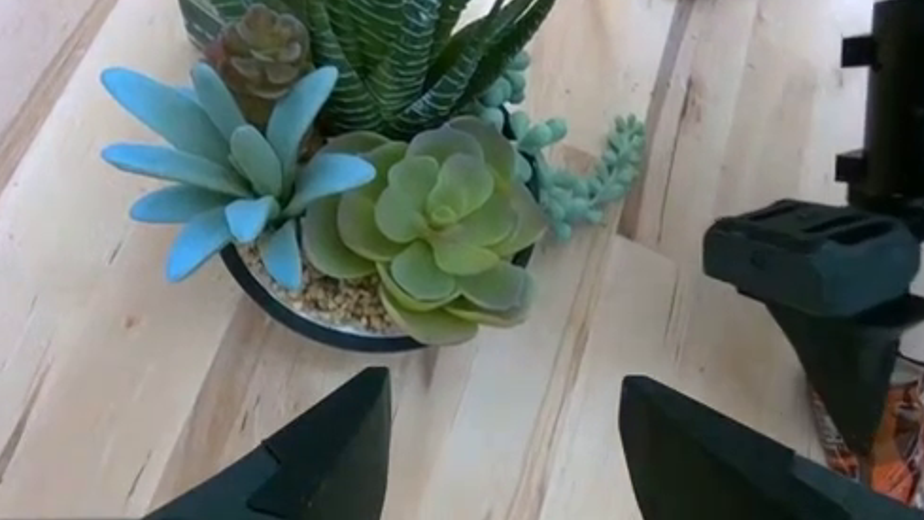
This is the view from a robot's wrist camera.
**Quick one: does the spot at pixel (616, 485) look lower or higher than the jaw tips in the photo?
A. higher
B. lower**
B

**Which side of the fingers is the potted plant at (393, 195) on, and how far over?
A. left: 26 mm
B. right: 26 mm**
A

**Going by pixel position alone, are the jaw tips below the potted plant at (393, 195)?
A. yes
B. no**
A

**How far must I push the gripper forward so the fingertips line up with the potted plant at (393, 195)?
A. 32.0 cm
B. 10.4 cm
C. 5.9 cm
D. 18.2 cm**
C

